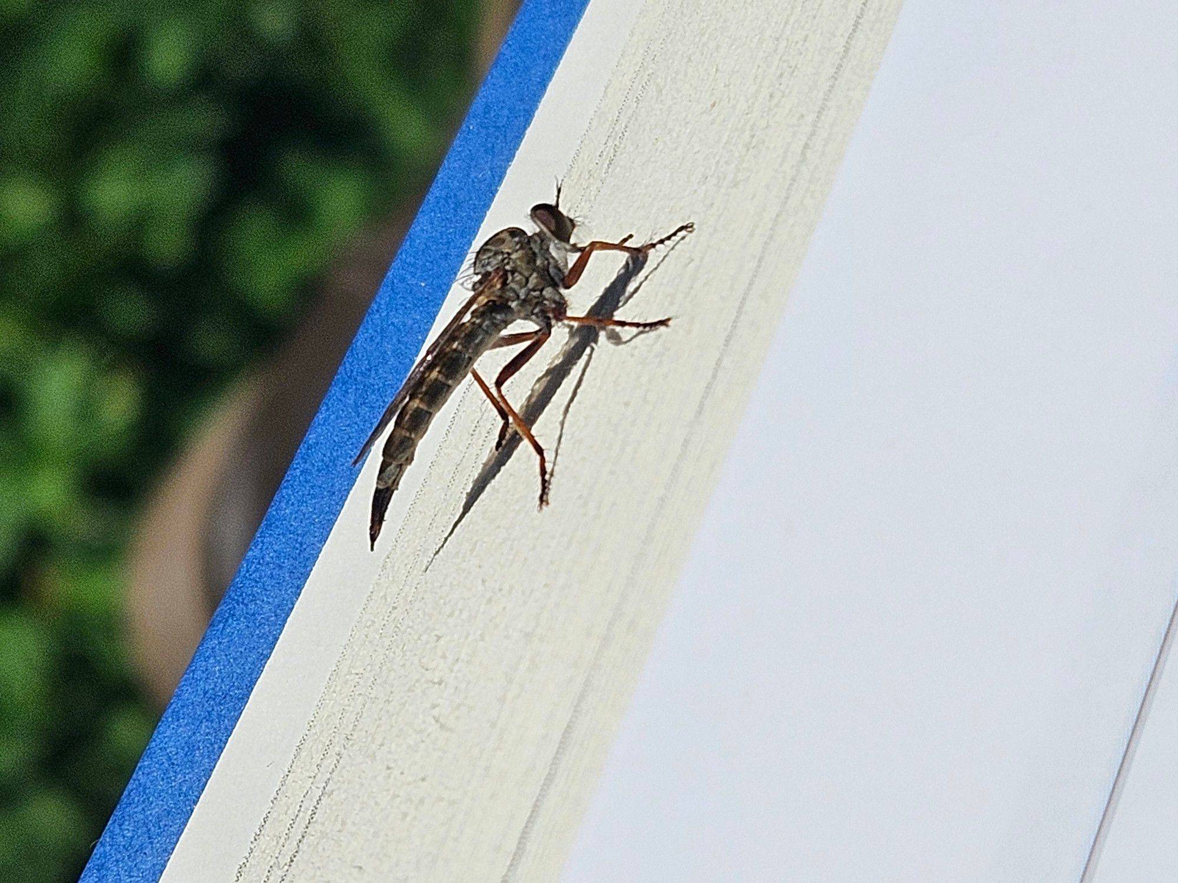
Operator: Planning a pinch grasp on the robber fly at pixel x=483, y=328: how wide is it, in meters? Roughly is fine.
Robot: I'd put it at 0.01 meters.
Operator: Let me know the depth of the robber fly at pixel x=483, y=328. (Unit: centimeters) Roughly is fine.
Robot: 10 centimeters, roughly.
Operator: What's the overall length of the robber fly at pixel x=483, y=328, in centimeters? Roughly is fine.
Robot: I'd say 2 centimeters.
